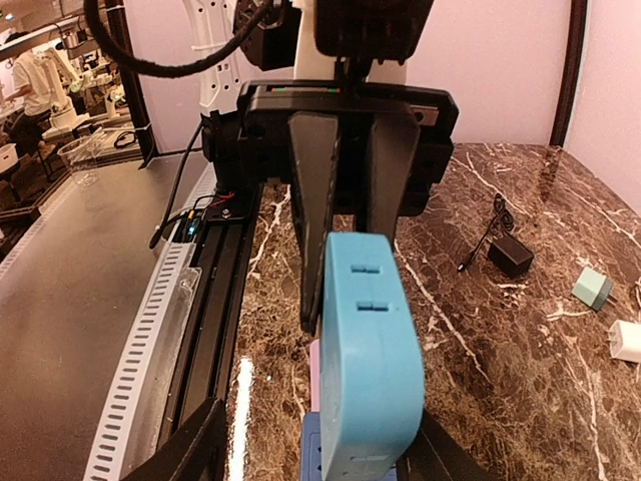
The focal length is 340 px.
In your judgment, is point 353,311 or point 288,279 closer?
point 353,311

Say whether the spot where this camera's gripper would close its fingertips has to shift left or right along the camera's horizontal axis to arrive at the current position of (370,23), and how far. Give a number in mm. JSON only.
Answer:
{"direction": "right", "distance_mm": 18}

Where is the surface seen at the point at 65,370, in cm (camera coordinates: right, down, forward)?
(-27.6, 14.4, 29.9)

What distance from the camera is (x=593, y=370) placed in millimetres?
255

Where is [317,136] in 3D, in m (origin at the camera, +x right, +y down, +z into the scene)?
(0.003, -0.039, 0.124)

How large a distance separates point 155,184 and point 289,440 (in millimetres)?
537

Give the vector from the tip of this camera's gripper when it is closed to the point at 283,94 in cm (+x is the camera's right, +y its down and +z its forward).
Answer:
(-1.2, -11.4, 4.2)

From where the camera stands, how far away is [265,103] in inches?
5.21

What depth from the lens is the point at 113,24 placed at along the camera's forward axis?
52.5cm

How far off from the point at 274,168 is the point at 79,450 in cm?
31.4

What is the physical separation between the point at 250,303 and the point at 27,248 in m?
0.479

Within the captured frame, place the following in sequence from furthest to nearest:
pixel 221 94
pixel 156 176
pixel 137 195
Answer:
pixel 156 176 > pixel 137 195 > pixel 221 94

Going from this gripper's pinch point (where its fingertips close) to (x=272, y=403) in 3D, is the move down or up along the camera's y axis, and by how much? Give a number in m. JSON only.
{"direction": "down", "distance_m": 0.090}

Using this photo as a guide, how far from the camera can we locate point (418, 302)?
35.7 centimetres

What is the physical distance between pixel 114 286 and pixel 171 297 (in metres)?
0.097

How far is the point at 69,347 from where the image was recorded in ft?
1.065

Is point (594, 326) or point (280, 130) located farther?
point (594, 326)

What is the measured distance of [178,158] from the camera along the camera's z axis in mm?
704

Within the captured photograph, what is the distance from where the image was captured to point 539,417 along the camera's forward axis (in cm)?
23.4

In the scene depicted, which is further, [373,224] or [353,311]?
[373,224]

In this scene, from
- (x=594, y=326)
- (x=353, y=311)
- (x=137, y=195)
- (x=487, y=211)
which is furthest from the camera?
(x=137, y=195)

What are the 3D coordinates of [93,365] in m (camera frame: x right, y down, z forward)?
(-0.237, 0.135, 0.307)

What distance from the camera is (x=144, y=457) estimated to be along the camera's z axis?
0.233 m

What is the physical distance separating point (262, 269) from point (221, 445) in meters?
0.333

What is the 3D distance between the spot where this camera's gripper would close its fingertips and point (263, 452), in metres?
0.195

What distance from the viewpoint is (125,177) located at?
0.659 meters

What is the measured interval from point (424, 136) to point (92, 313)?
417 millimetres
